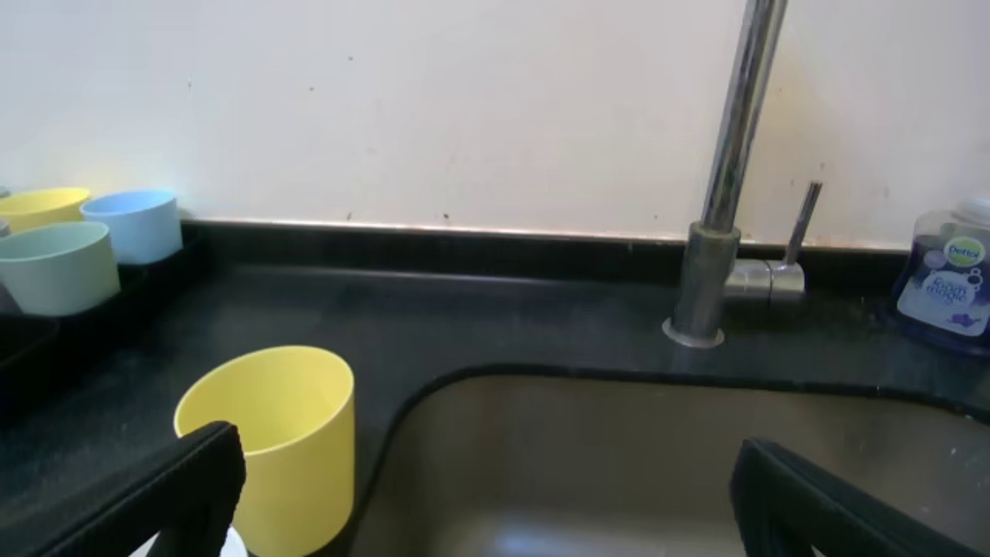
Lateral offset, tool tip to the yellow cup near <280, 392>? 0.113 metres to the left
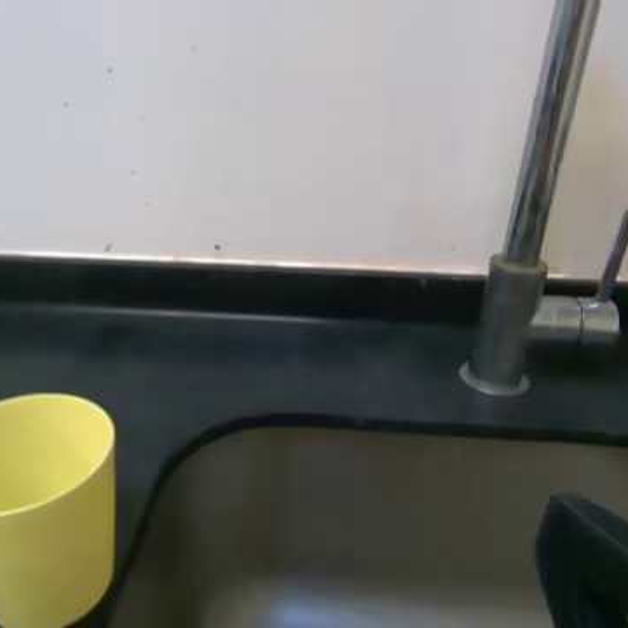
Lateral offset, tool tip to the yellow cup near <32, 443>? 0.112 metres to the left
